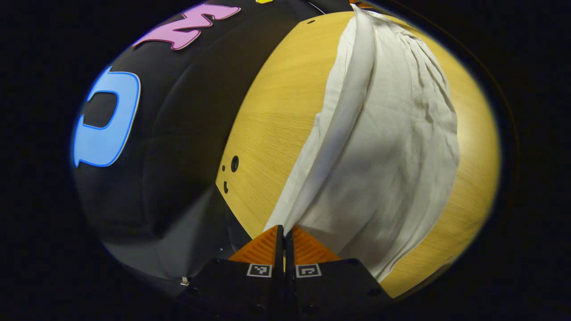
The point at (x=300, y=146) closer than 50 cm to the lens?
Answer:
Yes
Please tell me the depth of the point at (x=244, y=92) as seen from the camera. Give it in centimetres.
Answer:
Around 45.5 cm
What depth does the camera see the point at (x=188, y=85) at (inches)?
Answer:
Around 11.6 in
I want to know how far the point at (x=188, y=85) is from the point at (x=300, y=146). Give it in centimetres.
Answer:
Around 40.1 cm
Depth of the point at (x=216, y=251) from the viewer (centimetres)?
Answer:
Around 37.4 cm
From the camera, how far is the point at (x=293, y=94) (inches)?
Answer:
Around 11.4 in
